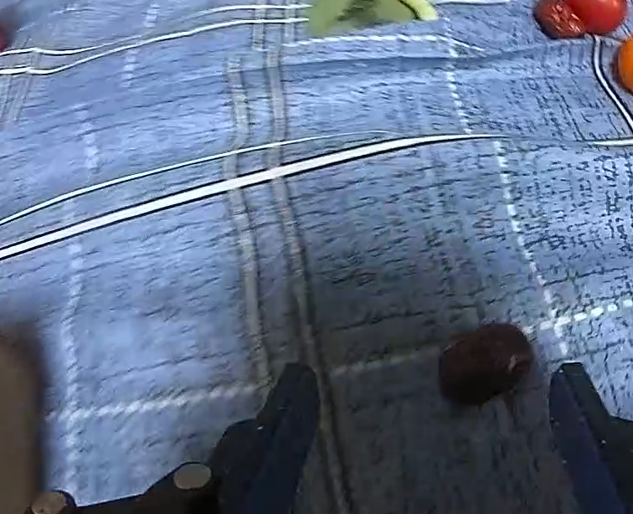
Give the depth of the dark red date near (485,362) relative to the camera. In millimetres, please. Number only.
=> 123
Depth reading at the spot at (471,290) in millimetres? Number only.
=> 147
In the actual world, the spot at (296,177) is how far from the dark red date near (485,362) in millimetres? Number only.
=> 88
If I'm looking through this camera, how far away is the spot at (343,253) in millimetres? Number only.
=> 160
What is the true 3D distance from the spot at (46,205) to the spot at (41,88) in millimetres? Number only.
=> 88
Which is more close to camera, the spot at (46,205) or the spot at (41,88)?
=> spot at (46,205)
